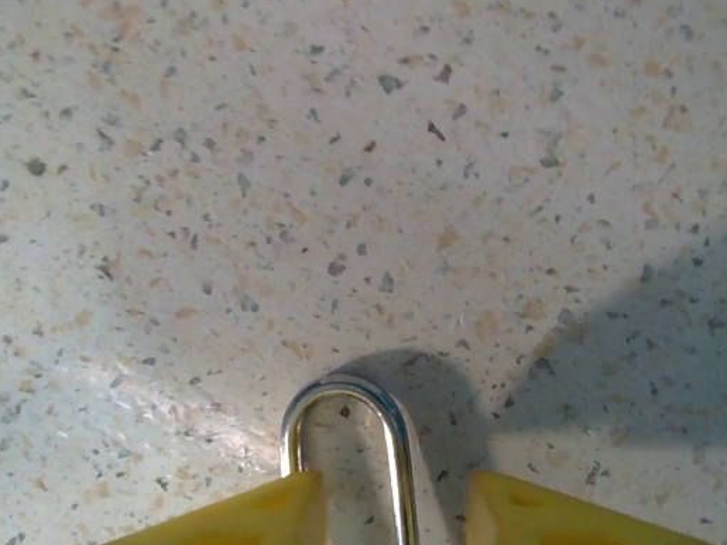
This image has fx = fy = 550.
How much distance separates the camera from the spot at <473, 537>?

Approx. 85 millimeters.

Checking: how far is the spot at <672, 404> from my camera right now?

Approx. 96 millimeters.

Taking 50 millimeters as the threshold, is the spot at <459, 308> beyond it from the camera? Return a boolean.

True

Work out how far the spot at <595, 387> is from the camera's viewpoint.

Approx. 98 millimeters.

